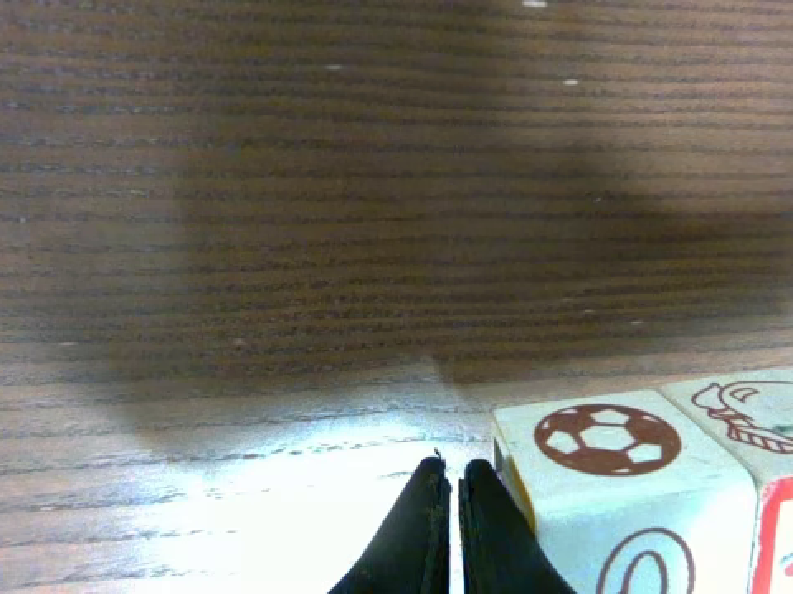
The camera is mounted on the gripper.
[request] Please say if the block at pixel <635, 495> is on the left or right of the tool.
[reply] Confirmed: right.
